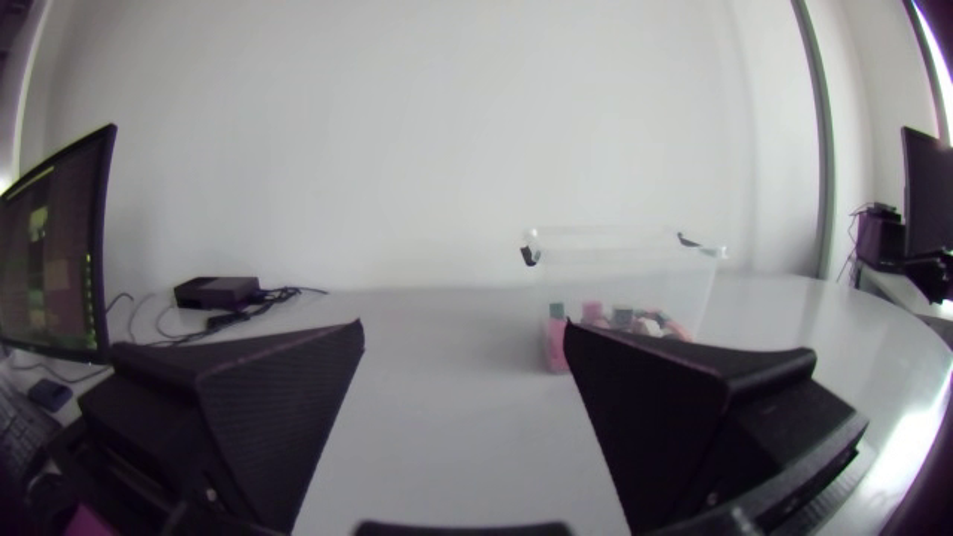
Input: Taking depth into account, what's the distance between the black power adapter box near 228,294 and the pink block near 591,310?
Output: Approx. 0.756 metres
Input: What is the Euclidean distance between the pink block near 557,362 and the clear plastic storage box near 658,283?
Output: Approx. 0.170 metres
